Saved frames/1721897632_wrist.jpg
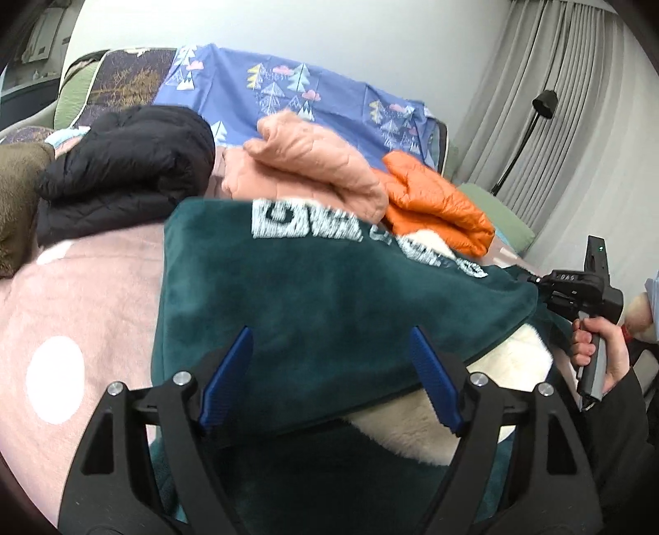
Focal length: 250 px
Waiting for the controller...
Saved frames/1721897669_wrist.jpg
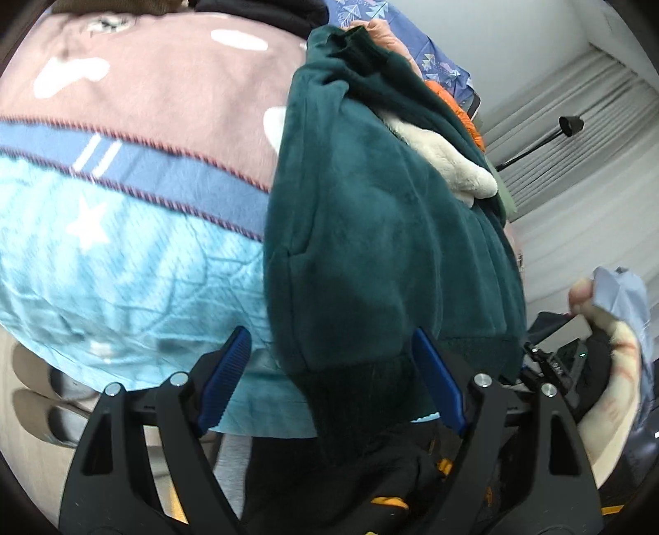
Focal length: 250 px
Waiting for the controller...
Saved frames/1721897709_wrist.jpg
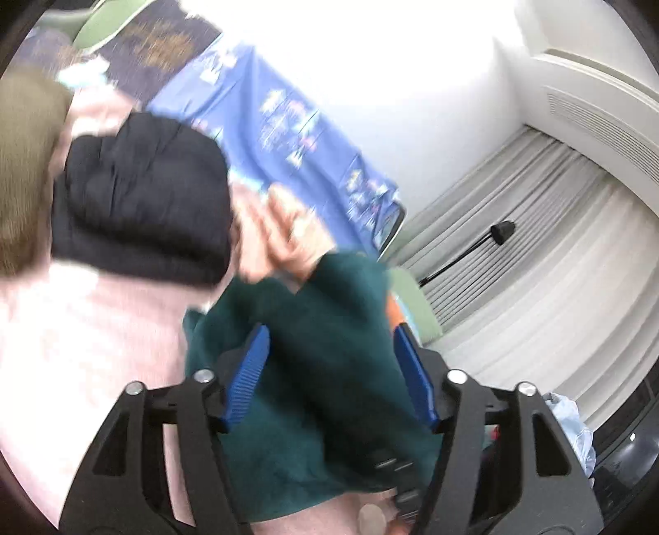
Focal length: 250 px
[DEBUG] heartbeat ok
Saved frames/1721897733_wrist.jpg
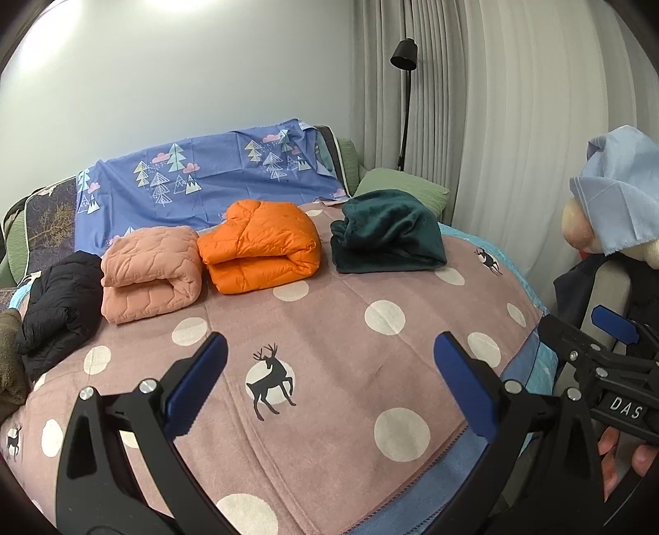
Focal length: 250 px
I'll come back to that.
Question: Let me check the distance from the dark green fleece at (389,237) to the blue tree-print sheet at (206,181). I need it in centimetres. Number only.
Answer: 101.6

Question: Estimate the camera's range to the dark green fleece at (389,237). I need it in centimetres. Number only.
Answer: 48.1

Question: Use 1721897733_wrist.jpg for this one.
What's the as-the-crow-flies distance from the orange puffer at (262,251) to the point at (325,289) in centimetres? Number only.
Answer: 13.5

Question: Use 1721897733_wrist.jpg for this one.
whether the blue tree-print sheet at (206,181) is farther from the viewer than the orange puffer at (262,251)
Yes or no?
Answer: Yes

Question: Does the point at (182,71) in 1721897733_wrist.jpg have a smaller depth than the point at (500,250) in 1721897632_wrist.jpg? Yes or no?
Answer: No

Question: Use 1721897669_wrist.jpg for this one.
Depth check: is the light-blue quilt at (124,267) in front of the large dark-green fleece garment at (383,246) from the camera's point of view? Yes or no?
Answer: Yes

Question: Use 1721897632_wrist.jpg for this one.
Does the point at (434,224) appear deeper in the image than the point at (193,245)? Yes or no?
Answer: Yes

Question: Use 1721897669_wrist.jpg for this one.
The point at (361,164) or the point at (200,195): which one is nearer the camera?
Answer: point at (200,195)

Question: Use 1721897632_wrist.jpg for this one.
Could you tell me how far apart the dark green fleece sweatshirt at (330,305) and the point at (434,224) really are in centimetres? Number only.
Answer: 31.4

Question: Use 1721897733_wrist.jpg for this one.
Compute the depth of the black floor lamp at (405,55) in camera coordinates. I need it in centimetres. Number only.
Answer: 85.1

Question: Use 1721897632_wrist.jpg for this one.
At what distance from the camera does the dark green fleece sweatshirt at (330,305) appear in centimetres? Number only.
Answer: 16.3

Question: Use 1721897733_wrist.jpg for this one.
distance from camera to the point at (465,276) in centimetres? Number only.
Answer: 50.5

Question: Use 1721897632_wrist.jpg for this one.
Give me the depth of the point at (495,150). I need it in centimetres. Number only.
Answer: 122.6

